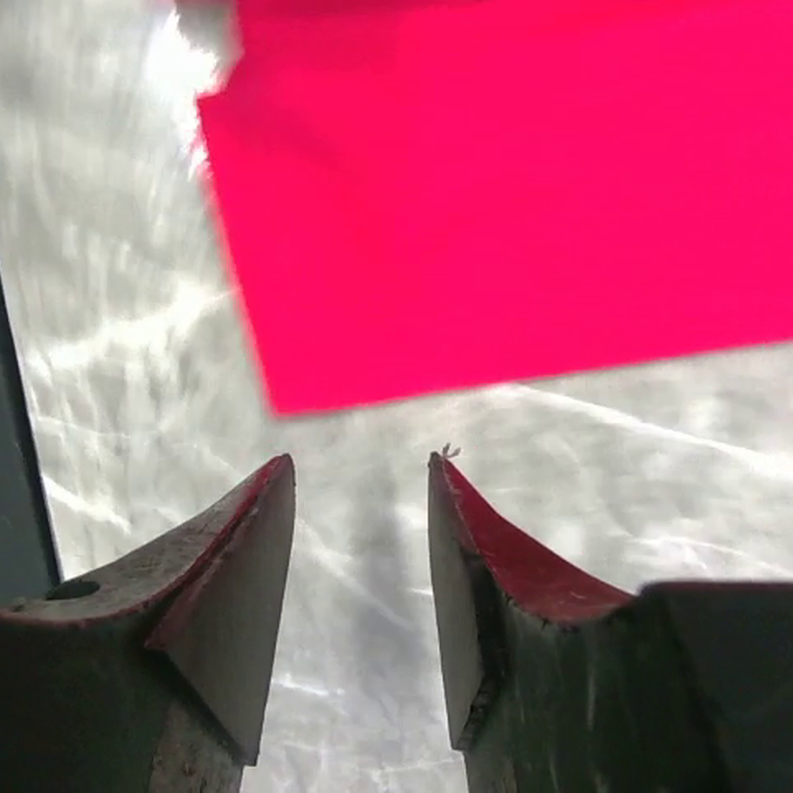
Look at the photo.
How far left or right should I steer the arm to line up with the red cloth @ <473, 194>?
1.3 inches right

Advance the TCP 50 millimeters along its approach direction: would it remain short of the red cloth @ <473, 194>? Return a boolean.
true

